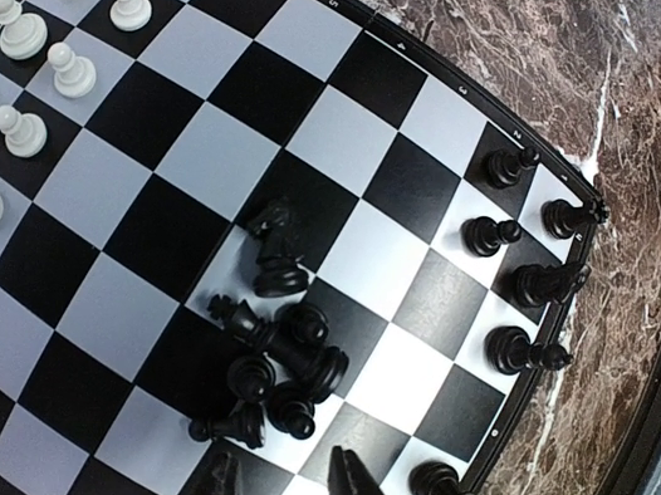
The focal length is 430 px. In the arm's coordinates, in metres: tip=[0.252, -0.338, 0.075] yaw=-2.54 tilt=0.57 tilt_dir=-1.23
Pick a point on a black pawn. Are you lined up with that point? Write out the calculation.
Black pawn: pixel (485, 236)
Going straight down, the gripper lands at: (267, 431)
Offset right in the picture ≈ 0.082 m
Offset up in the picture ≈ 0.060 m
Picture right, in the arm's axes = (cos(yaw), sin(yaw)) = (cos(-2.54), sin(-2.54)) = (-0.824, -0.566)
Picture up, in the arm's axes = (-sin(yaw), cos(yaw)) = (0.566, -0.824)
Move = offset right × picture right + offset up × picture up = 0.082 × (-0.824, -0.566) + 0.060 × (0.566, -0.824) = (-0.034, -0.096) m
Target = tip + move = (0.252, -0.338) + (-0.034, -0.096) = (0.218, -0.434) m
Length of the move = √((-0.034)² + (-0.096)²) = 0.102 m
Lined up (within 0.02 m)? 0.102 ≥ 0.02, so no
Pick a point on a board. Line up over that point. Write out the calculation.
Board: pixel (263, 88)
Going straight down, the gripper lands at: (267, 431)
Offset right in the picture ≈ 0.002 m
Offset up in the picture ≈ 0.115 m
Picture right, in the arm's axes = (cos(yaw), sin(yaw)) = (cos(-2.54), sin(-2.54)) = (-0.824, -0.566)
Picture up, in the arm's axes = (-sin(yaw), cos(yaw)) = (0.566, -0.824)
Move = offset right × picture right + offset up × picture up = 0.002 × (-0.824, -0.566) + 0.115 × (0.566, -0.824) = (0.063, -0.096) m
Target = tip + move = (0.252, -0.338) + (0.063, -0.096) = (0.315, -0.434) m
Length of the move = √(0.063² + (-0.096)²) = 0.115 m
Already lined up (within 0.02 m)? 0.115 ≥ 0.02, so no
